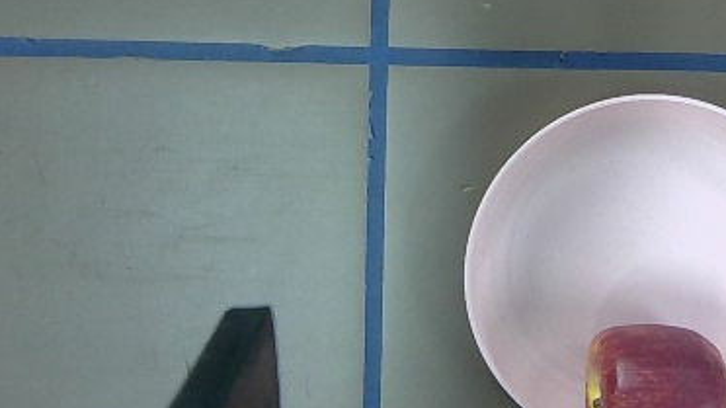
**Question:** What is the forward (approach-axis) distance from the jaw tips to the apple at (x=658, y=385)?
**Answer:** 265 millimetres

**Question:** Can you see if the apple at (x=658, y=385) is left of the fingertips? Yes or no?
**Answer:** No

